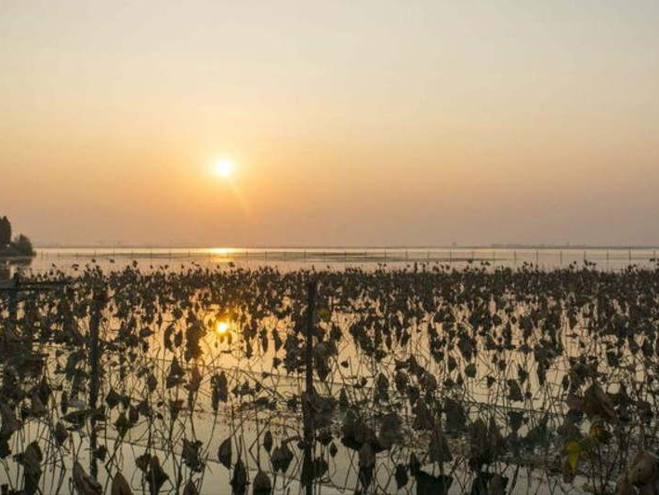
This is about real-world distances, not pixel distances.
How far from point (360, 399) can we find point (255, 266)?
68921 millimetres

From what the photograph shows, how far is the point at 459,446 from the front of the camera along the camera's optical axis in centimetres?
848

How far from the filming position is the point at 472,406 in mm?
10766

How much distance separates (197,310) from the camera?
23.4 m

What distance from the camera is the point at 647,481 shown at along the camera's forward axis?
3589mm

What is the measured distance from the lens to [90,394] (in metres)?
9.91

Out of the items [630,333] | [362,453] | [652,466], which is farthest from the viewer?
[630,333]

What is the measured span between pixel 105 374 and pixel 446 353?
7.39 m

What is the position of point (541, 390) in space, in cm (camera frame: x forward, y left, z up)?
(1188, -359, -242)

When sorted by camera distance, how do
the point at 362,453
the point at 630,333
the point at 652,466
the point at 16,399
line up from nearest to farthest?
the point at 652,466 → the point at 362,453 → the point at 16,399 → the point at 630,333

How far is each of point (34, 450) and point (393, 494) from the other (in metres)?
3.39

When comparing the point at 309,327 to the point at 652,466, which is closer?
the point at 652,466

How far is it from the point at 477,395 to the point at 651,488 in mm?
7360

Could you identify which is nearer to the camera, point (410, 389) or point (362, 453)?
point (362, 453)

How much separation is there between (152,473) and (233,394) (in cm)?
507

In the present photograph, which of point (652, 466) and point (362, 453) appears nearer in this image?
point (652, 466)

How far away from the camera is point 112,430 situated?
9387 mm

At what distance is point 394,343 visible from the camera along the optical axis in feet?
57.8

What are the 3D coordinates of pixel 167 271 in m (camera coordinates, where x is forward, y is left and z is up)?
(64.22, 14.64, -2.15)

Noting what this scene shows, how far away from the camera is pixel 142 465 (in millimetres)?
6709

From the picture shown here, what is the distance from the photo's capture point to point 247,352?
511 inches

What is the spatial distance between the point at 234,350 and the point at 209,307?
8.81m

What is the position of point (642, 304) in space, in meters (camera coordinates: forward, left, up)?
(23.86, -10.70, -1.96)
